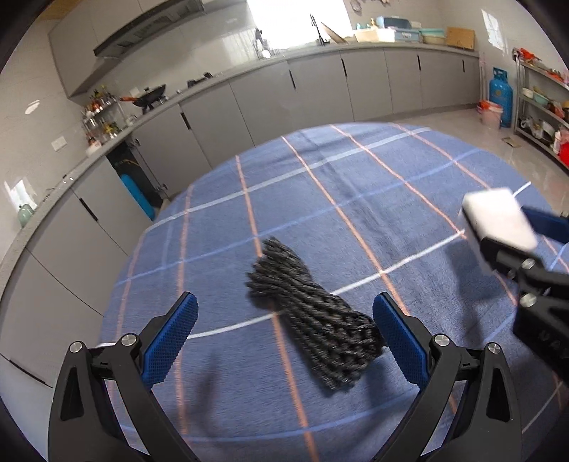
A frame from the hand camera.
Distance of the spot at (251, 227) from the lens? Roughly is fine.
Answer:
I'd estimate 24 cm.
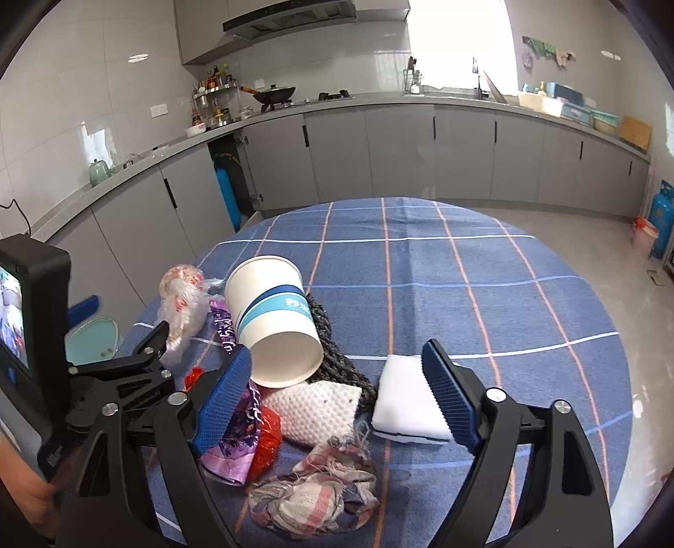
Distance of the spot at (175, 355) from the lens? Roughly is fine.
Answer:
I'd estimate 20 cm.
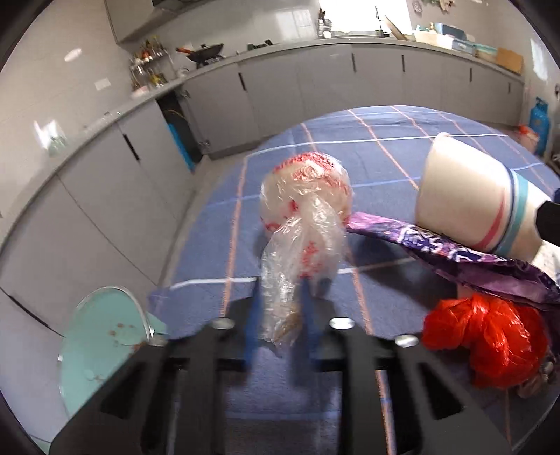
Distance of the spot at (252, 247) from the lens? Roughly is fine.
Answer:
I'd estimate 17 cm.
